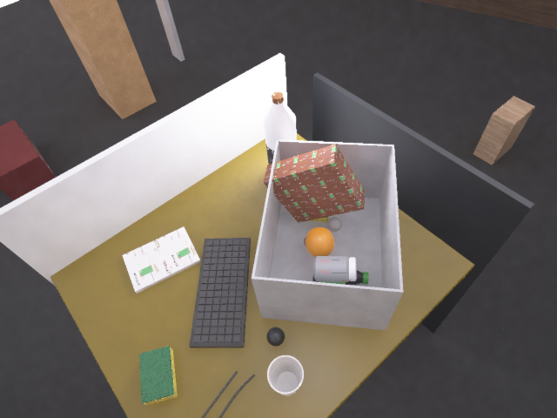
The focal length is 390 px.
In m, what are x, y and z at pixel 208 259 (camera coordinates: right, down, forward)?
(-0.190, 0.138, 1.058)

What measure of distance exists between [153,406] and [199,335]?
17.5 centimetres

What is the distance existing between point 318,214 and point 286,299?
0.275 metres

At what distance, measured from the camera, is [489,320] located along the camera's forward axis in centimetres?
174.7

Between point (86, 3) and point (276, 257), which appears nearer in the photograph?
point (276, 257)

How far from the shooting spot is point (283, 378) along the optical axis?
2.890ft

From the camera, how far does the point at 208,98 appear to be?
3.515 feet

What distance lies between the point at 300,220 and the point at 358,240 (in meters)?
0.168

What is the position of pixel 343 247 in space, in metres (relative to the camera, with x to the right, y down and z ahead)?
(0.178, 0.106, 1.069)

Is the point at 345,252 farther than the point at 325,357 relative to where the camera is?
Yes

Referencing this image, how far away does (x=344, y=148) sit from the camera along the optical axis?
1.011 meters

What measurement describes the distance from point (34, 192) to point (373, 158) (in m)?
0.833

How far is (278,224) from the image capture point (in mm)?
1125

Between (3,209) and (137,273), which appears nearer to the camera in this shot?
(3,209)

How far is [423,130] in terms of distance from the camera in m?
2.474

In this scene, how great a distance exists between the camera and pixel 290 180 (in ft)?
3.114

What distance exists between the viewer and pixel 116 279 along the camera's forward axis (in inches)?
41.75
